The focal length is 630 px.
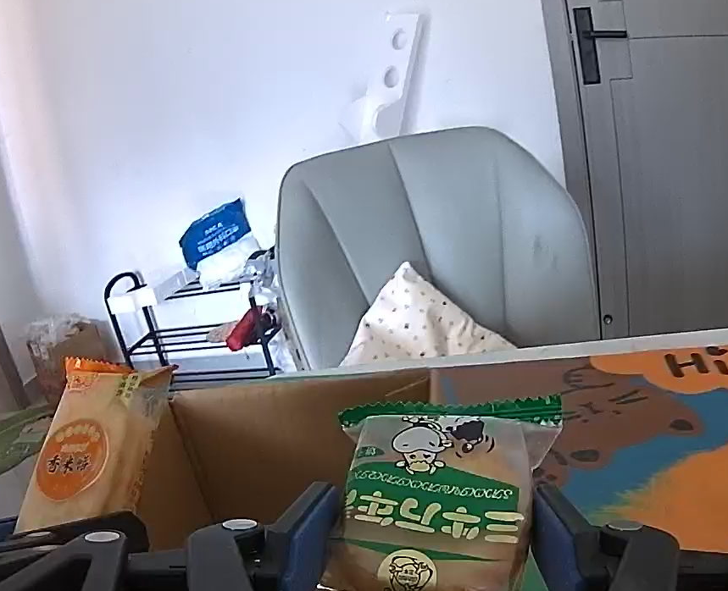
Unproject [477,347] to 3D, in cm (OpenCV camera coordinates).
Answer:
(16.5, 7.5, 91.0)

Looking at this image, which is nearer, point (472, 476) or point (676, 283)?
point (472, 476)

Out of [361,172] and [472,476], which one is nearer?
[472,476]

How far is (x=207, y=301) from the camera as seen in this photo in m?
2.195

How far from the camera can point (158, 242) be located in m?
2.282

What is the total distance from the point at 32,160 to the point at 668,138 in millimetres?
2346

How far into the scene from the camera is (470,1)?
1.694m

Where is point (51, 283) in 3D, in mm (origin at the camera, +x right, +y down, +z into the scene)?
(-1361, -74, 2514)

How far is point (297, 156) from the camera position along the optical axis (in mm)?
2014

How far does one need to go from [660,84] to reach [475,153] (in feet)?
3.383

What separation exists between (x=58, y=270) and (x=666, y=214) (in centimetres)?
233.5

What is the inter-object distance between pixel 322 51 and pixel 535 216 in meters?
1.206

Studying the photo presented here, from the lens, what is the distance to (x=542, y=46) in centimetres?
168.5

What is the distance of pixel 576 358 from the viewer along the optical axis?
504mm

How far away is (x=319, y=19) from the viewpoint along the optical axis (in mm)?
1834

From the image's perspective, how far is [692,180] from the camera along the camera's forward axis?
1.695 m

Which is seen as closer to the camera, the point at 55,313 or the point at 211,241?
the point at 211,241

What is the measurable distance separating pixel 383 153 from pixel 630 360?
0.596 m

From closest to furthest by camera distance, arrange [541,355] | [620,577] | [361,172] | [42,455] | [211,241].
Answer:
[620,577] < [42,455] < [541,355] < [361,172] < [211,241]

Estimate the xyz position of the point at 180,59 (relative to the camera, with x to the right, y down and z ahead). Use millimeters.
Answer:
(-635, -807, 1998)

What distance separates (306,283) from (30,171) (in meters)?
2.059

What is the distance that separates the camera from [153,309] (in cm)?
234.9

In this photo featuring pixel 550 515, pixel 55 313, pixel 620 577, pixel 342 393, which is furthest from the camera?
pixel 55 313
